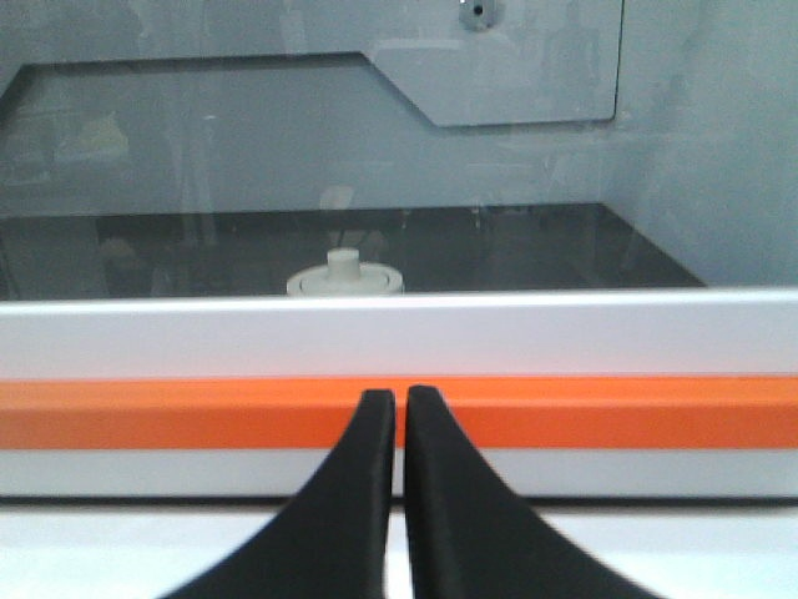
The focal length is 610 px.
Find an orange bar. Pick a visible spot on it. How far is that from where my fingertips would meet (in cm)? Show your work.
Where the fingertips would meet: at (403, 434), depth ~ 12.0 cm
Orange bar: at (262, 412), depth ~ 26.9 cm
Forward = object depth - fingertip depth = 26.9 - 12.0 = 14.9 cm
Right of the fingertips ~ -6.1 cm
Down from the fingertips ~ 2.7 cm
Distance = sqrt(forward**2 + right**2 + down**2) = sqrt(14.9**2 + (-6.1)**2 + 2.7**2) = 16.3 cm
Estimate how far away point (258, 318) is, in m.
0.274
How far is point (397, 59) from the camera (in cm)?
89.8
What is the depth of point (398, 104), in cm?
93.5
